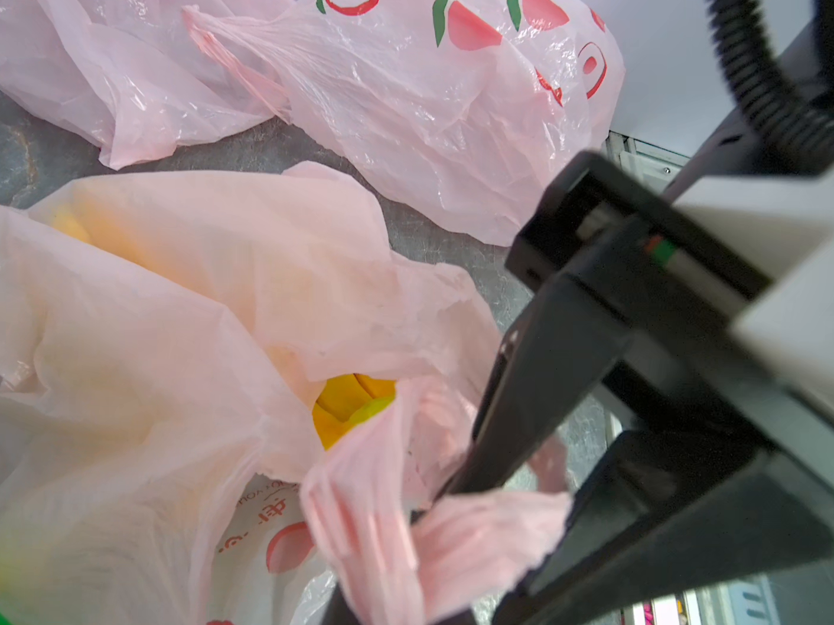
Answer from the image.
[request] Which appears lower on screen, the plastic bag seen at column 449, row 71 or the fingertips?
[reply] The fingertips.
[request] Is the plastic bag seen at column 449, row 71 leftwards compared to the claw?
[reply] No.
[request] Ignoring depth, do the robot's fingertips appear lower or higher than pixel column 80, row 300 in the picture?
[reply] Lower.
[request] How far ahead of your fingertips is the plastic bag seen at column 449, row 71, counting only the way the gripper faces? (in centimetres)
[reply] Around 32.5 centimetres.
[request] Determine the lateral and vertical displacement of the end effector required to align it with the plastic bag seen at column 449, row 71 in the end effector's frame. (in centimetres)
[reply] Right 5.1 centimetres, up 10.6 centimetres.
